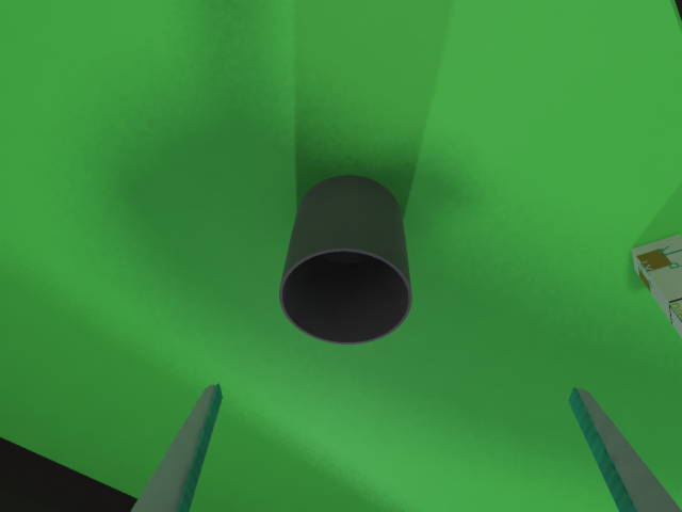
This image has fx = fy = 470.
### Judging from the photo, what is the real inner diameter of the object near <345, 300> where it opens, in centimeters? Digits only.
6

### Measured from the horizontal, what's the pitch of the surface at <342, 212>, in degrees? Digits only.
90

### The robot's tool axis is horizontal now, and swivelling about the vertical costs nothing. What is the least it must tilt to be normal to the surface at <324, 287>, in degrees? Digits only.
1

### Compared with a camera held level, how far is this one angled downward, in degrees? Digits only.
51

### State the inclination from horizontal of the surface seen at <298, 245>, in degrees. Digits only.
89

